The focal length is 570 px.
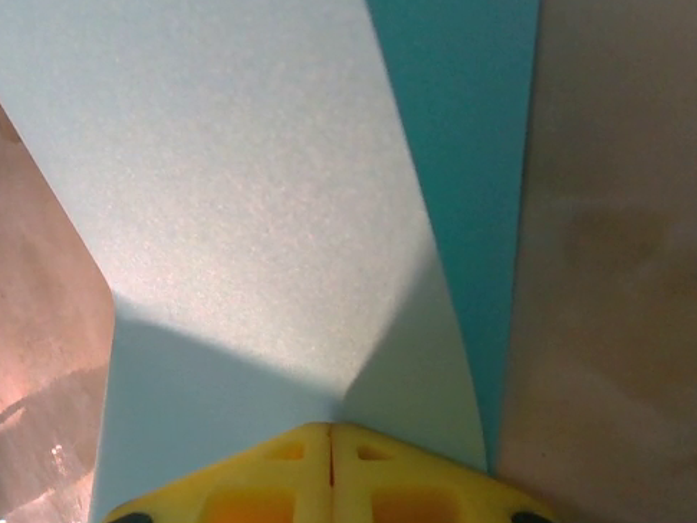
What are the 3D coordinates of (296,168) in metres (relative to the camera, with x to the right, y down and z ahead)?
(-0.008, -0.014, 0.083)

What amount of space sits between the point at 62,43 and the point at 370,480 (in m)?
0.114

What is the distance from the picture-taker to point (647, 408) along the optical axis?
0.060 metres

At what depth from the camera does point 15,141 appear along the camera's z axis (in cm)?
15.7

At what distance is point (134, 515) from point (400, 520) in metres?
0.033

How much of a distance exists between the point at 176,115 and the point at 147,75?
0.011 meters

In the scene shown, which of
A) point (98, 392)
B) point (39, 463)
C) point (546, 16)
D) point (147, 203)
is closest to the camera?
point (546, 16)

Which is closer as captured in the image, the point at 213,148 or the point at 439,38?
the point at 439,38

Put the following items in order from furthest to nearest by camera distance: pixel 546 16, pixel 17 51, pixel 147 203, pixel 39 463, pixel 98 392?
pixel 39 463 → pixel 98 392 → pixel 17 51 → pixel 147 203 → pixel 546 16

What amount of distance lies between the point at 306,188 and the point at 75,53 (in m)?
0.074

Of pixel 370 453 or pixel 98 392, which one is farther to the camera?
pixel 98 392

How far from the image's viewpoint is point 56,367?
0.589 ft

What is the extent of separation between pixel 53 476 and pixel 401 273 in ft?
0.648

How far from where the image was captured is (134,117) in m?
0.109

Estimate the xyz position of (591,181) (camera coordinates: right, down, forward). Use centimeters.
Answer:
(2.5, -0.8, 5.8)

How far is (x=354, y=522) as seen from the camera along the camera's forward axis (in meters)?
0.064

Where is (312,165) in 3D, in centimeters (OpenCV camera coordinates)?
(-0.5, -1.4, 8.1)

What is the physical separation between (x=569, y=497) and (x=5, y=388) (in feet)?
0.770

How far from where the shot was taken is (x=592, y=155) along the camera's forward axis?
2.25 inches

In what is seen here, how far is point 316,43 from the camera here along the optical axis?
74mm

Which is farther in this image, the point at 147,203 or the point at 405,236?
the point at 147,203

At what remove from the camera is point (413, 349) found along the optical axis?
0.078 metres

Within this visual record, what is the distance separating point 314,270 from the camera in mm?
86
